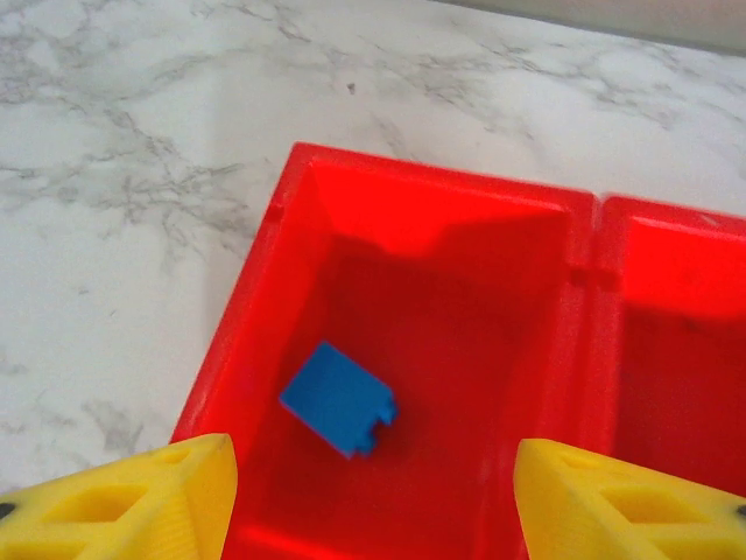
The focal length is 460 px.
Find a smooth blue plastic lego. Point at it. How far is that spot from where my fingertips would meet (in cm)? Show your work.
Where the fingertips would meet: at (375, 461), depth ≈ 9.3 cm
Smooth blue plastic lego: at (338, 399), depth ≈ 19.0 cm
Forward = object depth - fingertip depth = 19.0 - 9.3 = 9.7 cm
Right of the fingertips ≈ -1.5 cm
Down from the fingertips ≈ 1.2 cm
Total distance = √(forward² + right² + down²) = √(9.7² + (-1.5)² + 1.2²) = 9.9 cm
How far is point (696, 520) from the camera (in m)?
0.062
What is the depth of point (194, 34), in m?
0.337
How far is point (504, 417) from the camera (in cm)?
19.8
